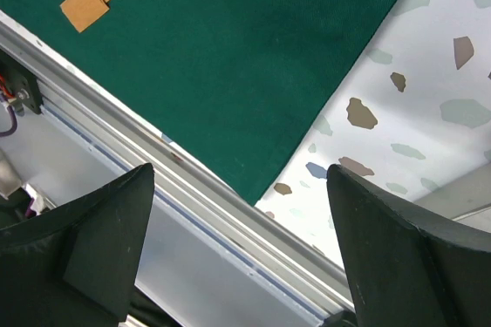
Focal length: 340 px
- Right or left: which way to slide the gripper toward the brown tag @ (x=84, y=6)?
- My answer: left.
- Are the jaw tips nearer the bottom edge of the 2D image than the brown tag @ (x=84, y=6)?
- Yes.
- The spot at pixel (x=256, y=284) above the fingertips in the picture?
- No.
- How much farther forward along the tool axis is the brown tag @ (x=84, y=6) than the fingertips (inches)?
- Approx. 6 in.
